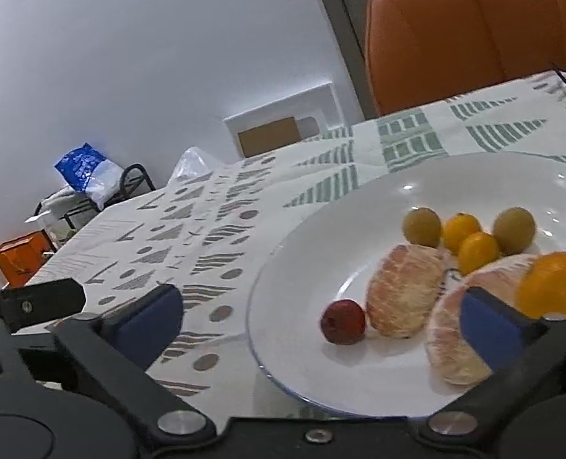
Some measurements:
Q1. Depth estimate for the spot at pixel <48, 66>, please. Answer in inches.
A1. About 72.9 in.

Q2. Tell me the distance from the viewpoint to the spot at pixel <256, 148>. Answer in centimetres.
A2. About 182.6 cm.

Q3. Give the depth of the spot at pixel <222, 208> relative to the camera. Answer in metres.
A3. About 0.479 m.

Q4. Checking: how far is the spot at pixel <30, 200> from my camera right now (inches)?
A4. About 88.8 in.

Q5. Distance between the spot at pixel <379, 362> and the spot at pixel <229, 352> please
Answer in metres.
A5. About 0.103 m.

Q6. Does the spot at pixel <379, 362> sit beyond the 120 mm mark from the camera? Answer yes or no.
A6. Yes.

